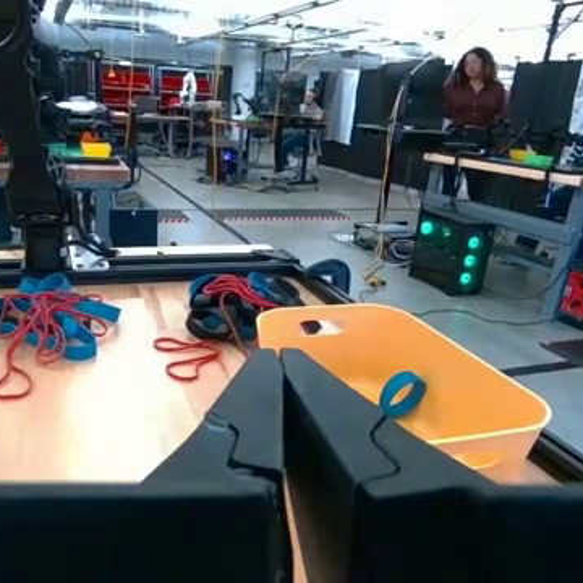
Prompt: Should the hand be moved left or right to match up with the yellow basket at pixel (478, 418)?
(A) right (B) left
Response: A

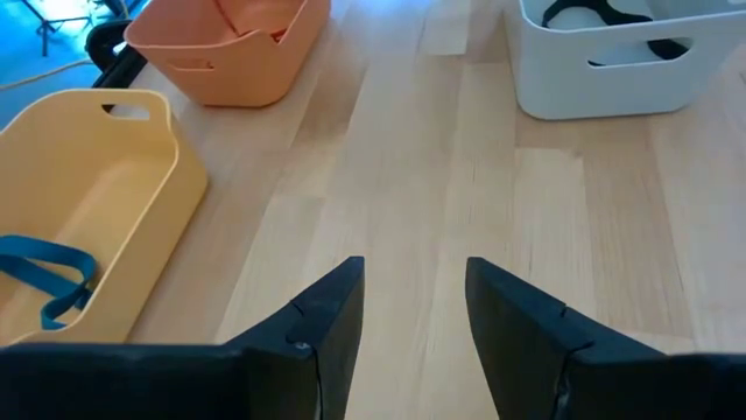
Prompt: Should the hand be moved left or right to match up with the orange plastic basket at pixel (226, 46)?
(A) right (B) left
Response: B

